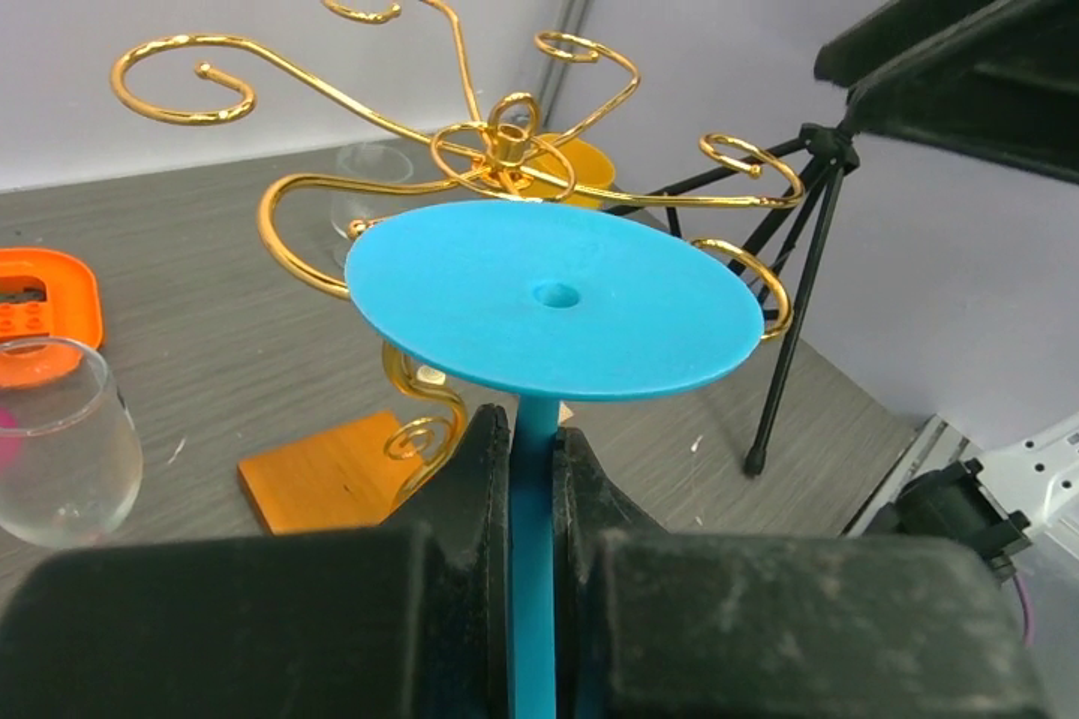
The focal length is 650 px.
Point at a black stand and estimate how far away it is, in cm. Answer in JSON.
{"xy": [826, 141], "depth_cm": 60.0}
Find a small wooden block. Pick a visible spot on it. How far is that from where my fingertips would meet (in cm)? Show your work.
Where the fingertips would meet: pixel (540, 441), depth ≈ 14.9 cm
Small wooden block: pixel (322, 483), depth ≈ 46.2 cm
Ahead = object depth − fingertip depth = 46.2 − 14.9 = 31.3 cm
Right of the fingertips ≈ -16.2 cm
Down from the fingertips ≈ 6.9 cm
Distance = √(ahead² + right² + down²) = √(31.3² + (-16.2)² + 6.9²) = 35.9 cm
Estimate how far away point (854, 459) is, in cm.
70.3
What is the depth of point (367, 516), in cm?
45.6
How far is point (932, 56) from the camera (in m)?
0.191
